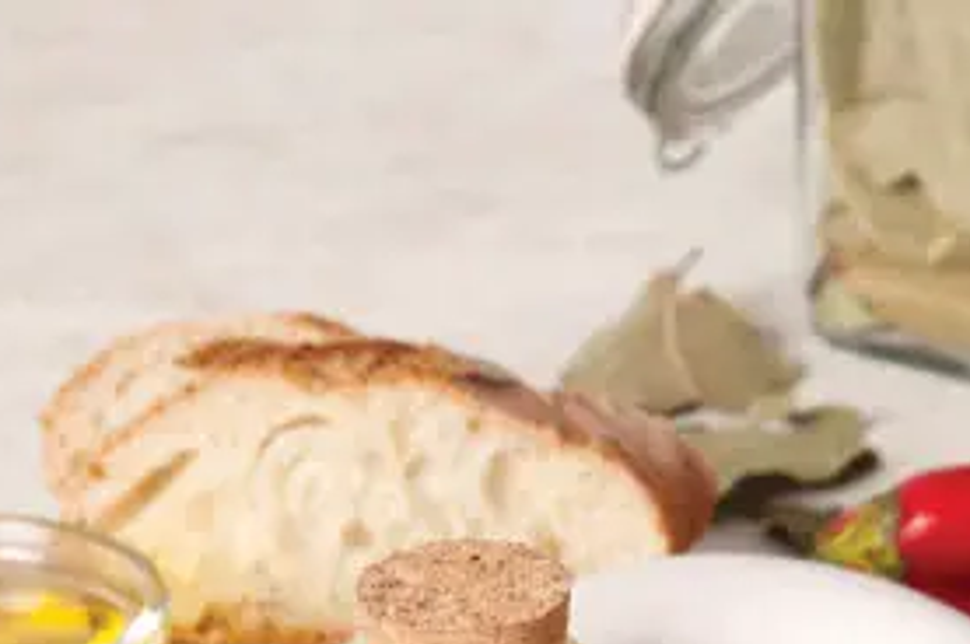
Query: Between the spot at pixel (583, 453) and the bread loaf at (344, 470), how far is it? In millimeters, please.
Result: ~37mm.
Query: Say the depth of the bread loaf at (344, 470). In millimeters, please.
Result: ~808mm.
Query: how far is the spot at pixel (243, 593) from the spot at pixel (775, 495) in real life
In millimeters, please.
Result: ~103mm.
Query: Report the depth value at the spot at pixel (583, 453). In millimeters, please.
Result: ~805mm.
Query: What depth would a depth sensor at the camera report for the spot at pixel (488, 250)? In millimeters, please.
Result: ~1000mm.
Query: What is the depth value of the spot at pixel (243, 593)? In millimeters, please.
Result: ~811mm.
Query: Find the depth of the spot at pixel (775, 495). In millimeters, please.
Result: ~869mm.
